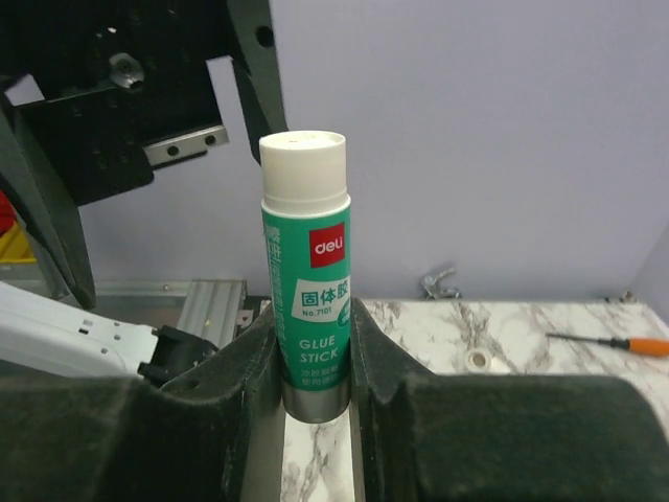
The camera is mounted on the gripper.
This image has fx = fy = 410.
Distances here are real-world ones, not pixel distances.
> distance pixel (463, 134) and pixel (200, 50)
approximately 484 millimeters
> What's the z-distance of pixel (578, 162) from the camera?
approximately 633 millimeters
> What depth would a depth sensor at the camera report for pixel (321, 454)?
approximately 488 millimeters
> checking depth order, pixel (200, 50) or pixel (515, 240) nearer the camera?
pixel (200, 50)
